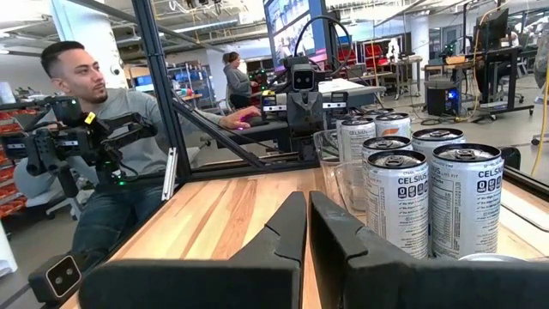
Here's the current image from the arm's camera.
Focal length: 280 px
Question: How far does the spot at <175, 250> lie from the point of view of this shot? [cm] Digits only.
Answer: 46.5

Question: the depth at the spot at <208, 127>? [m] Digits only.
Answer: 0.741

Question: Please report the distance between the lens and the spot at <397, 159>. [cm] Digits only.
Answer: 27.1

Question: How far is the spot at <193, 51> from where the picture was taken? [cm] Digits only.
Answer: 466.0

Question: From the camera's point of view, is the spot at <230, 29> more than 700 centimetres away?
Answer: no

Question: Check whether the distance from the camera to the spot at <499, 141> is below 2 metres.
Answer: no

